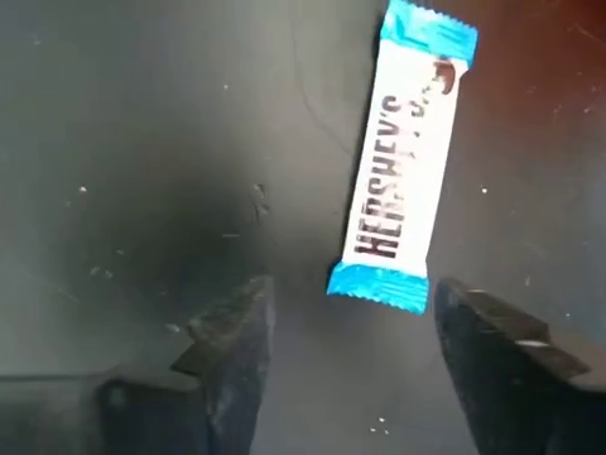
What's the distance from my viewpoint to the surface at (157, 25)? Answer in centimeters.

12 centimeters

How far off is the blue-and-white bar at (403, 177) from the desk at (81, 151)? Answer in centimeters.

10 centimeters

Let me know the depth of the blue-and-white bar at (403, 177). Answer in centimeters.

13 centimeters

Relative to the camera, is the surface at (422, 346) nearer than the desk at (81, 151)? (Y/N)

N

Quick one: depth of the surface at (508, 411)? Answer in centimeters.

8 centimeters

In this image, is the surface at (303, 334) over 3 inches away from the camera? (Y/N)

Y

